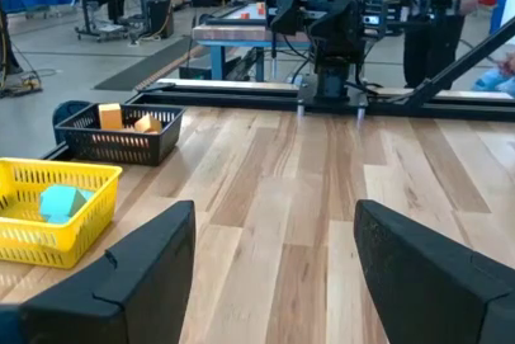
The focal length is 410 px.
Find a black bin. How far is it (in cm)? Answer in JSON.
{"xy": [98, 145], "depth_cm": 56.8}
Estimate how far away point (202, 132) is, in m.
0.672
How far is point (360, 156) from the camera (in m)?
0.585
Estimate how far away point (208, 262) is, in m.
0.384
